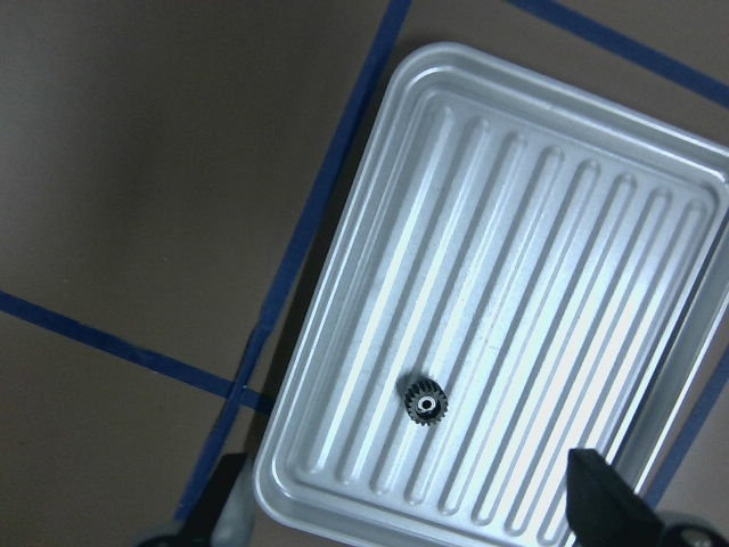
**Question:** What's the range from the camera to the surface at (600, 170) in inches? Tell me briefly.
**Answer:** About 10.3 inches from the camera.

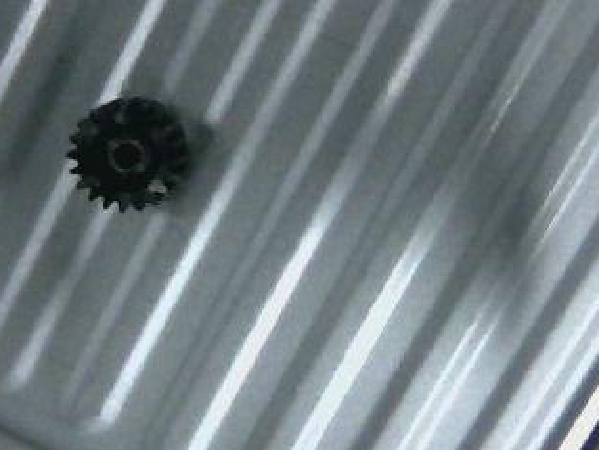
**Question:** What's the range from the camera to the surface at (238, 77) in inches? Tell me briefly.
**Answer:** About 6.9 inches from the camera.

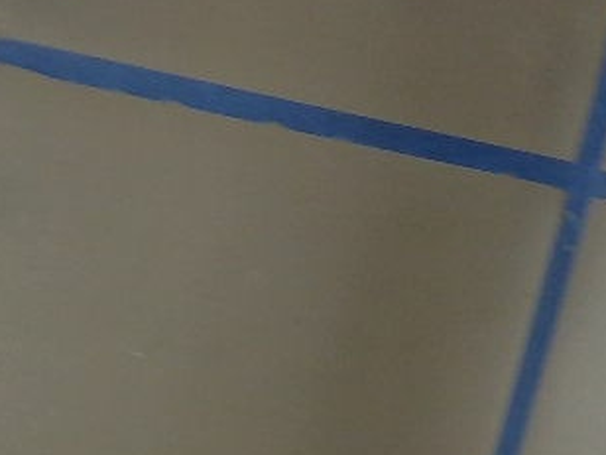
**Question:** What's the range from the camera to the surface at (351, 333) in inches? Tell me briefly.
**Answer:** About 13.5 inches from the camera.

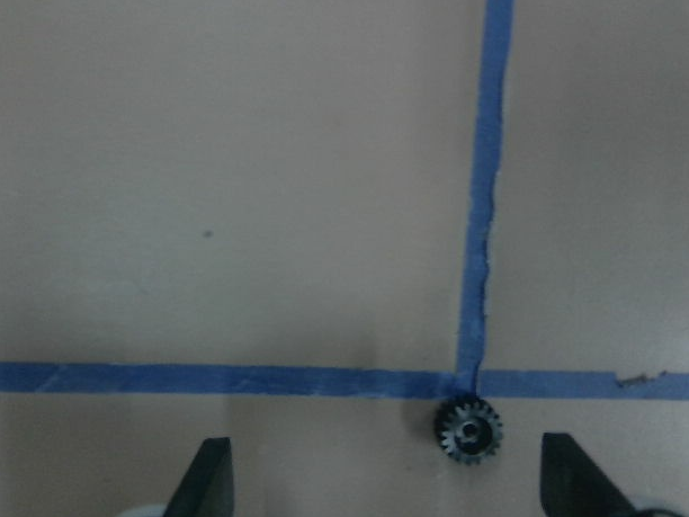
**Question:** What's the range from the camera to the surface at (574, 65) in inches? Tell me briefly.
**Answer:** About 7.1 inches from the camera.

